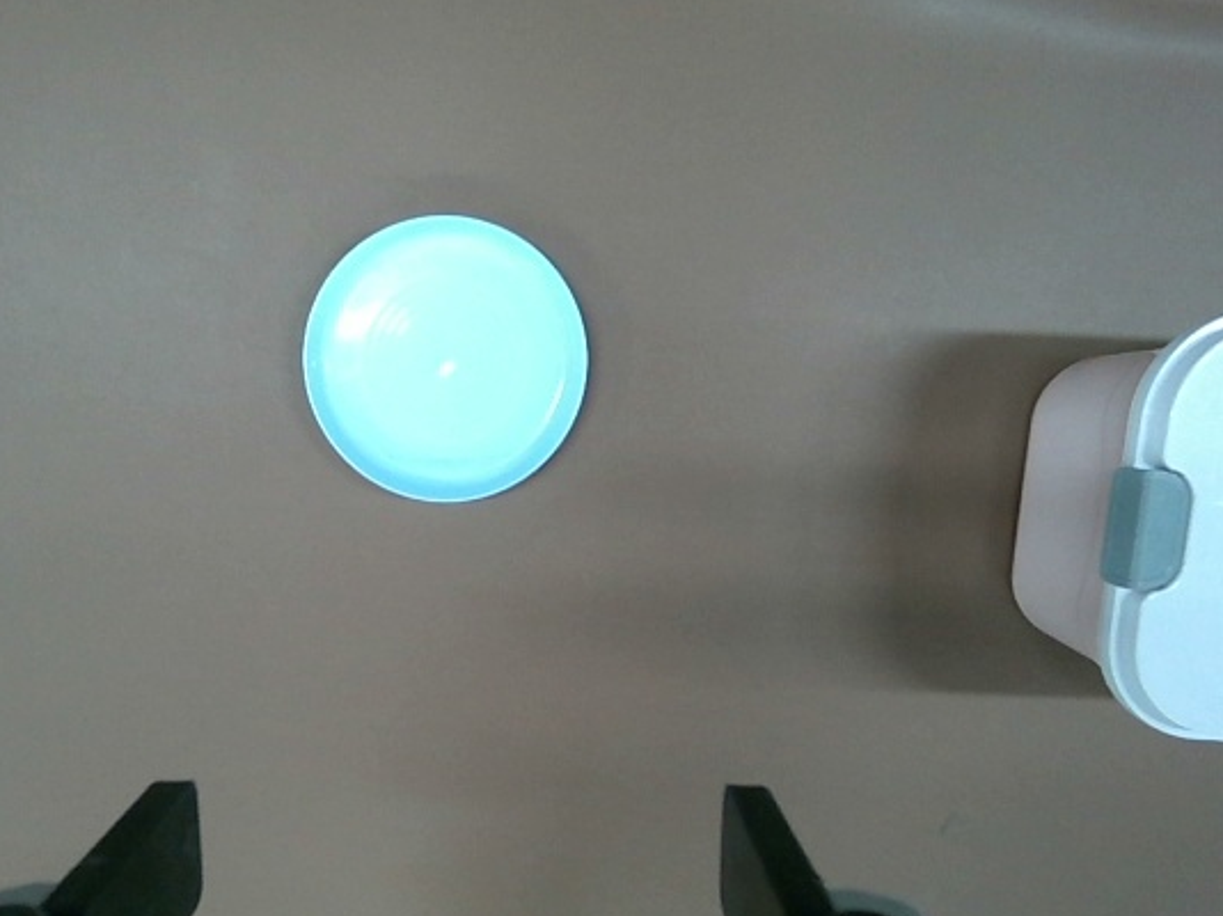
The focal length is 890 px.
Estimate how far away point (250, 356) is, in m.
0.592
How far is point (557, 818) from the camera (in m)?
0.644
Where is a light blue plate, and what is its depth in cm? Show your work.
Pixel: (445, 330)
Edge pixels: (303, 358), (587, 358)
Size in the image = 587 - 303 = 284 px
Actual size ≈ 18.5 cm
Depth = focal length · actual size / size in the image = 890 · 18.5 / 284 = 58.0 cm
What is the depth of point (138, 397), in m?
0.593
